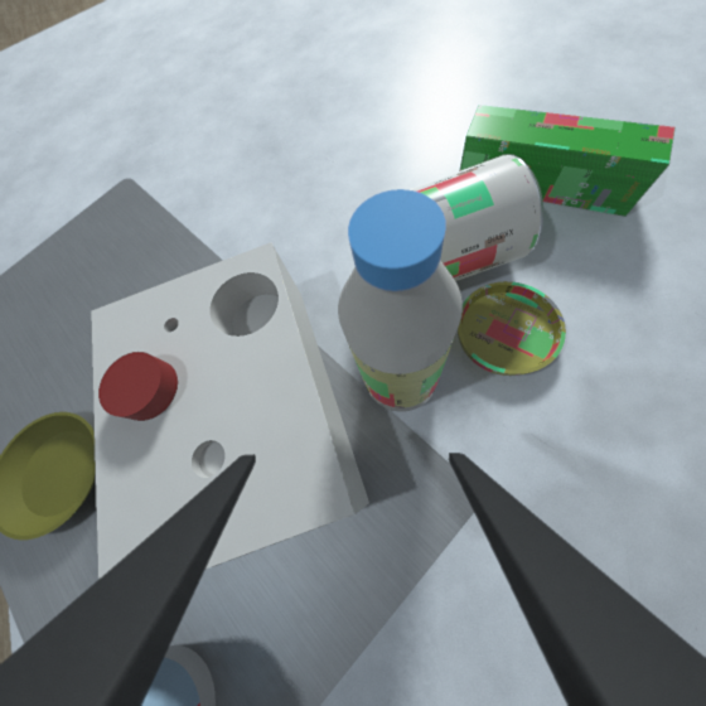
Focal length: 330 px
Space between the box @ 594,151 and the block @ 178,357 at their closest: 18 cm
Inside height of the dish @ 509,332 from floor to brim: 1 cm
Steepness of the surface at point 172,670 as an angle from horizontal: 90 deg
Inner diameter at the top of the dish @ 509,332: 7 cm
